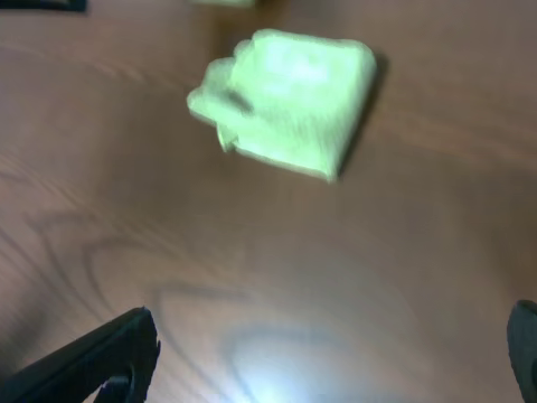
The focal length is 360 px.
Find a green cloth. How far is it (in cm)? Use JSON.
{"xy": [280, 95], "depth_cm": 34.6}
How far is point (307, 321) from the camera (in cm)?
29.7
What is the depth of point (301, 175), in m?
0.352
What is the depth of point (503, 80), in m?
0.327
